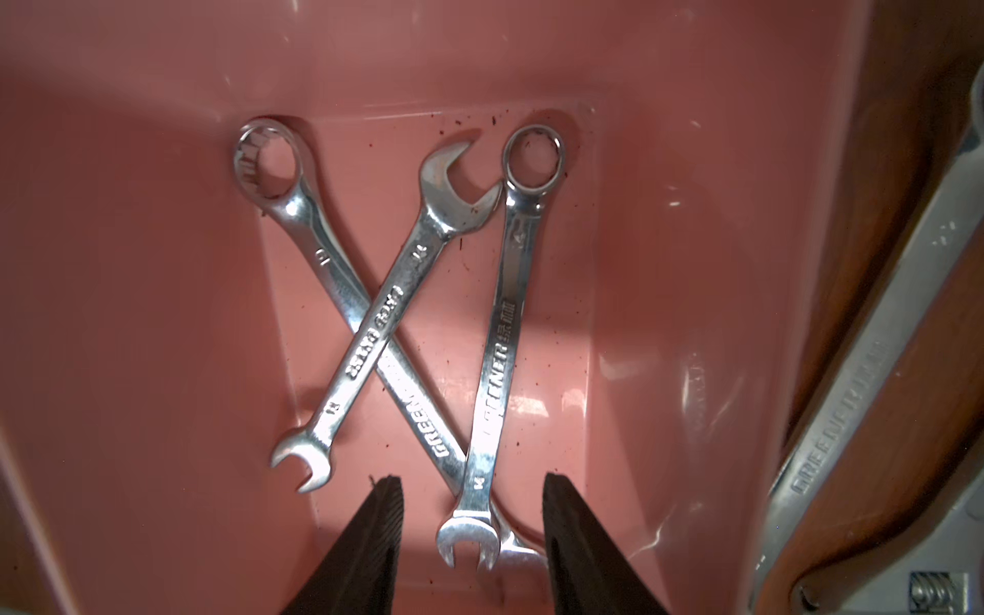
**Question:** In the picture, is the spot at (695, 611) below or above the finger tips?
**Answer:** Below

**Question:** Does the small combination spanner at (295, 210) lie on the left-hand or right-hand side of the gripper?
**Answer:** Left

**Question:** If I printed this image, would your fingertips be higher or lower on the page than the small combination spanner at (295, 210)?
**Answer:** Lower

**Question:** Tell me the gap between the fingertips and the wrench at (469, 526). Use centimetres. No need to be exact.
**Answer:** 8 centimetres

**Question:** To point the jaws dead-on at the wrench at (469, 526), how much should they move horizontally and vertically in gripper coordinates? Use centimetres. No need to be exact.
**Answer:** Left 1 centimetre; down 7 centimetres

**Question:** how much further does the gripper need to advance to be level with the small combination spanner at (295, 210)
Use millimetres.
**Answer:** 65 millimetres

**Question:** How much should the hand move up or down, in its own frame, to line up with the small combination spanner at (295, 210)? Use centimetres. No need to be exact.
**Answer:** Up 6 centimetres

